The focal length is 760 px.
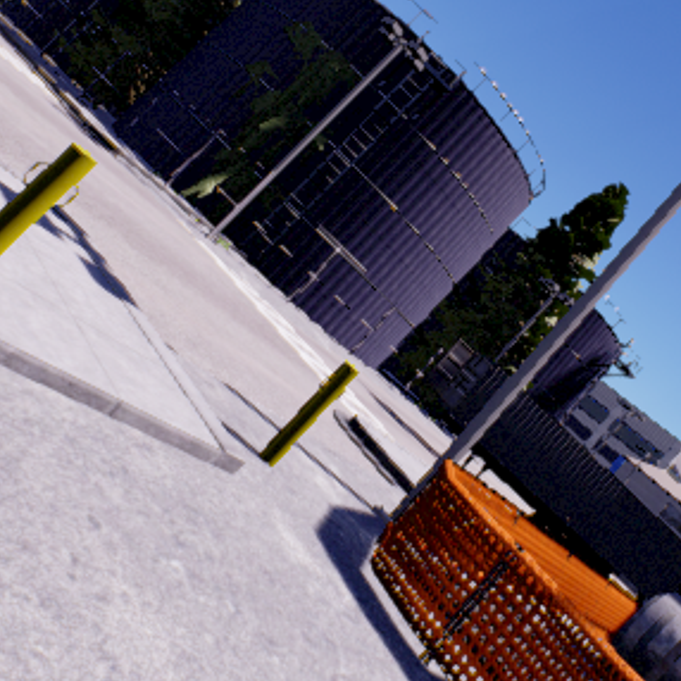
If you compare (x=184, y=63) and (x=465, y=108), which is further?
(x=184, y=63)

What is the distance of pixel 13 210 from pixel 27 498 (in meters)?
2.18

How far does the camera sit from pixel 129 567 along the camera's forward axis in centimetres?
462

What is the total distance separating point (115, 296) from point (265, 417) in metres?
2.65

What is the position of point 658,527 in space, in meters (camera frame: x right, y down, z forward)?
(11.88, 6.73, 28.20)

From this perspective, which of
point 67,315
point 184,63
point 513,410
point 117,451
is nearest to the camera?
point 117,451

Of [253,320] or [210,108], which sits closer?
[253,320]

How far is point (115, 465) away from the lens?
5582mm

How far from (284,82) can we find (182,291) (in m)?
21.0

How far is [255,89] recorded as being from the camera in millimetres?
32992

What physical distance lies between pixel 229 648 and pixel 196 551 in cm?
86

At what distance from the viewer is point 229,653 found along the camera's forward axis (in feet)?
15.4

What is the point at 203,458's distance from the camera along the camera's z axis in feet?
23.2

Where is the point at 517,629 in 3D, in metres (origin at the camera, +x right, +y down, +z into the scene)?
(1.57, 2.40, 6.83)

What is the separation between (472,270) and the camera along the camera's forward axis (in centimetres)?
4453

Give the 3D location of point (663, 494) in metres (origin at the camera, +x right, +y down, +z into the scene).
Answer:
(30.23, 13.85, 70.25)

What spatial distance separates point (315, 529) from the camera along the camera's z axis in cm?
797

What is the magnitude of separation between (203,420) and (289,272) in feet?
85.6

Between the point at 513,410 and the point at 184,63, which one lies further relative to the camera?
the point at 184,63

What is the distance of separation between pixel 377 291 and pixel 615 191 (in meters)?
18.7

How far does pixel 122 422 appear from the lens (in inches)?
249

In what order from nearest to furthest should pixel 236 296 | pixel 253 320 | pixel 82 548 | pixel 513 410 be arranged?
pixel 82 548 → pixel 253 320 → pixel 236 296 → pixel 513 410

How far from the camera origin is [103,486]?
5.18 meters
